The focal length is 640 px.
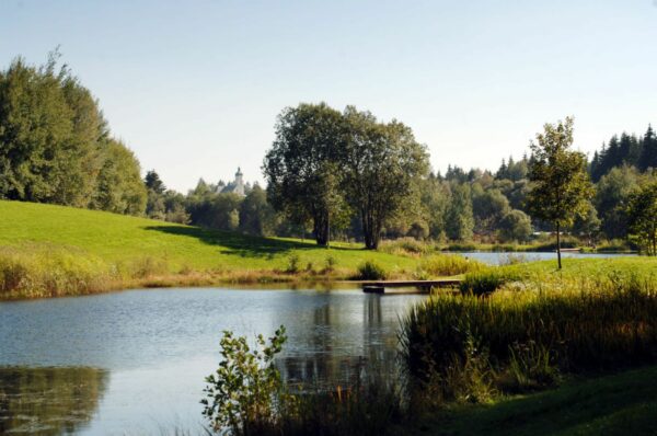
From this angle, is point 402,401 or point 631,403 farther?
point 402,401

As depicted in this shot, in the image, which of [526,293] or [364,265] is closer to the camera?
[526,293]

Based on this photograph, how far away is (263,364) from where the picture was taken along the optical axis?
19.0 meters

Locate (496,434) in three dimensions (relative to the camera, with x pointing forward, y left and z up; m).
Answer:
(11.20, -2.96, -3.81)

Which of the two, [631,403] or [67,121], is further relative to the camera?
[67,121]

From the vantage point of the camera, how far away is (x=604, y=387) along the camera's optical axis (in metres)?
12.4

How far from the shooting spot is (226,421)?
41.2ft

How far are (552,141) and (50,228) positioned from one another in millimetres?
46335

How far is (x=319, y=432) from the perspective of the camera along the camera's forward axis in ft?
37.9

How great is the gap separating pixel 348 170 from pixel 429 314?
60.7m

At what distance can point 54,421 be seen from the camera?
14109mm

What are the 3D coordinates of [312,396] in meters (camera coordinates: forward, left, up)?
(13.80, 0.34, -3.86)

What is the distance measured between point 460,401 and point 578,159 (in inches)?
1156

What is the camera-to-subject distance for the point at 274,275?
5484 centimetres

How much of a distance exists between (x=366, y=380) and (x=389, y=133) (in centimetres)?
6392

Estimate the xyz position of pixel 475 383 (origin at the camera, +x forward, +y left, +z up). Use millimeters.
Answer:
(14570, -3378, -3804)

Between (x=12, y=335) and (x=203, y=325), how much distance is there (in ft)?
25.1

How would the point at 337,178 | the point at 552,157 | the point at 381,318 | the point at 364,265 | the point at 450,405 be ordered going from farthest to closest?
the point at 337,178 → the point at 364,265 → the point at 552,157 → the point at 381,318 → the point at 450,405

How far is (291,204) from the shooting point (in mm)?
78125

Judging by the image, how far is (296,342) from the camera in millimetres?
23609

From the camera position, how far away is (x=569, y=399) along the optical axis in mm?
12086

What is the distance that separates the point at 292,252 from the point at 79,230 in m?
21.5

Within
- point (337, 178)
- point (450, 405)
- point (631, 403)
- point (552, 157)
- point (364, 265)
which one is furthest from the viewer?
point (337, 178)
